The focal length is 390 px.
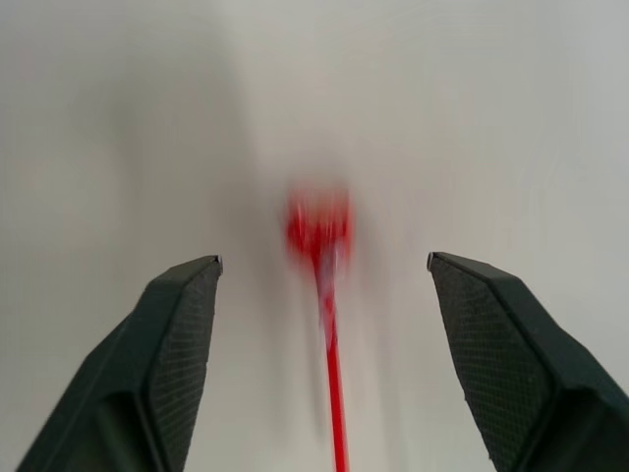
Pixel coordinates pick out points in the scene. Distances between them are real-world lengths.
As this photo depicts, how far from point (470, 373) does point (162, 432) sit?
60 millimetres

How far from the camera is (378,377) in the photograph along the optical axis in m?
0.119

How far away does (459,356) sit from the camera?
0.085m

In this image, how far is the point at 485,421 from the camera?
73mm

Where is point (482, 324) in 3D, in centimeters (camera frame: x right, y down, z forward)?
(3.4, 1.8, 7.5)

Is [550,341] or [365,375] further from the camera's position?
[365,375]

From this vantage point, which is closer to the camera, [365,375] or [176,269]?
[176,269]

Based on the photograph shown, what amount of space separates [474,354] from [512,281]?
0.017 metres

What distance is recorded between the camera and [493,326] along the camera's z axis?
71 millimetres

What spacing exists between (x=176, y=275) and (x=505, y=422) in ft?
0.222

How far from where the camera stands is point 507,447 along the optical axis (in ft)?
0.217

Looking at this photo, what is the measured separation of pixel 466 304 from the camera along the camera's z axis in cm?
8.2

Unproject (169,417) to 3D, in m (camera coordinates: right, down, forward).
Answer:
(-0.023, 0.030, 0.064)

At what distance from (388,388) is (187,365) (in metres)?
0.070

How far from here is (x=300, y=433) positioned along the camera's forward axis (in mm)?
116

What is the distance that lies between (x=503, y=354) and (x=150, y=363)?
0.196 feet

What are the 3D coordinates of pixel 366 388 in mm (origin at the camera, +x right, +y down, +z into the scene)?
(18, 48, 119)

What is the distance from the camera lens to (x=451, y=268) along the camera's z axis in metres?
0.090

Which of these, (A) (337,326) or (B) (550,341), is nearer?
(B) (550,341)

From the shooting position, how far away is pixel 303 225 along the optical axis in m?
0.127
